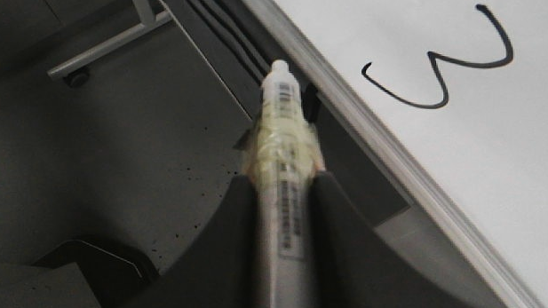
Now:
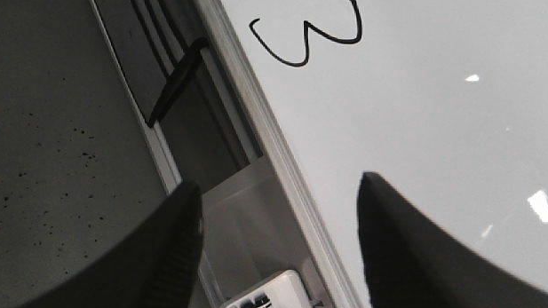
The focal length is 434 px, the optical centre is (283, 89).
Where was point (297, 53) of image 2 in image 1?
[431, 92]
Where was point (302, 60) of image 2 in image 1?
[441, 100]
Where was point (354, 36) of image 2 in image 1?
[503, 56]
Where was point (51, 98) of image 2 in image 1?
[200, 149]
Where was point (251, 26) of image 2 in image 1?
[364, 73]
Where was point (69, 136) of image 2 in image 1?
[225, 179]
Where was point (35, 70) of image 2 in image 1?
[179, 128]
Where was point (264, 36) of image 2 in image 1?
[383, 82]
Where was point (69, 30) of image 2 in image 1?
[196, 82]
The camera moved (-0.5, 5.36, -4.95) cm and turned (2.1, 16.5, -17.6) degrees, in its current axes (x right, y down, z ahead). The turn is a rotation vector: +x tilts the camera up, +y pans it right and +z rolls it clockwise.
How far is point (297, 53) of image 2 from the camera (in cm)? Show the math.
In image 1: (431, 92)
Lens distortion: small
Corrected for the turn = (431, 92) rotated by (-2.1, -16.5, 17.6) degrees = (293, 131)
Parallax in y = 131 - 53 = 78 px
Pixels from centre = 131 - 89 = 42 px
Depth = (focal length * move down - pixels from centre * move ahead) / parallax = (434 * 5.36 - 42 * (-4.95)) / 78 = (2326.24 - (-207.9)) / 78 = 2534.14 / 78 = 32.5 cm
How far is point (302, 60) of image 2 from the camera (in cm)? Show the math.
In image 1: (441, 100)
Lens distortion: small
Corrected for the turn = (441, 100) rotated by (-2.1, -16.5, 17.6) degrees = (299, 141)
Parallax in y = 141 - 60 = 81 px
Pixels from centre = 141 - 89 = 52 px
Depth = (focal length * move down - pixels from centre * move ahead) / parallax = (434 * 5.36 - 52 * (-4.95)) / 81 = (2326.24 - (-257.4)) / 81 = 2583.64 / 81 = 31.9 cm
